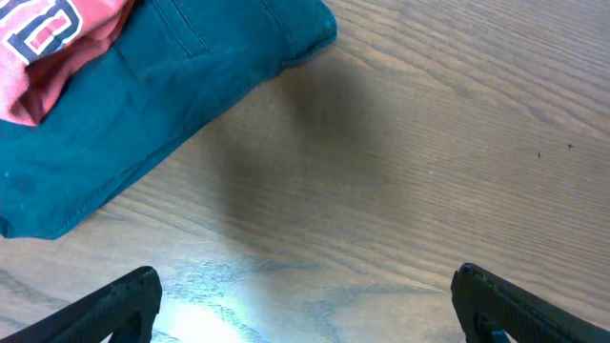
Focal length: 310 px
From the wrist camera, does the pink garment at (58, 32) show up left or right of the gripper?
left
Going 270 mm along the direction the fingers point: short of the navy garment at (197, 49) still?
no
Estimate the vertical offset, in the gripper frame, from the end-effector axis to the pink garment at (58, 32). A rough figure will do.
up by 67 mm
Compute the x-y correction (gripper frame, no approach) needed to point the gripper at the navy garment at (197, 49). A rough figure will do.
left by 73 mm, up by 55 mm
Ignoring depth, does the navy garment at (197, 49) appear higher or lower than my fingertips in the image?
higher
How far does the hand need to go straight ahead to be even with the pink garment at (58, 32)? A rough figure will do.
roughly 103 mm
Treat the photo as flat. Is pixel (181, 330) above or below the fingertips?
below
